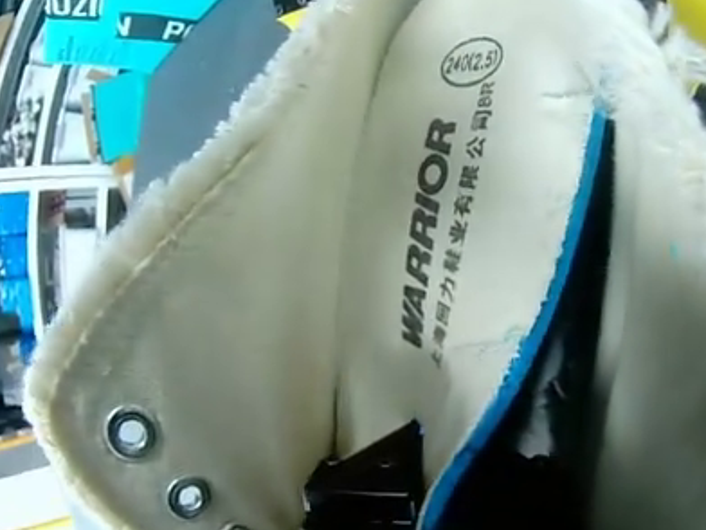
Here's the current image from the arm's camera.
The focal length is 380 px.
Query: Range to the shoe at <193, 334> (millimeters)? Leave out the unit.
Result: 72
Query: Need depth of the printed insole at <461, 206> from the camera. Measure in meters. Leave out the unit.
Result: 0.079
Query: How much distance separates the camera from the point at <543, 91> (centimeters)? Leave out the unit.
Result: 6.3
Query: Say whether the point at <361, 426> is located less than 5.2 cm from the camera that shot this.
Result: No.
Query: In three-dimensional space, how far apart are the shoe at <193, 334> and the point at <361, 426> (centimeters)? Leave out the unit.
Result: 5.7
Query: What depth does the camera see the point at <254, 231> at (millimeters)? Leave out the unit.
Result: 79
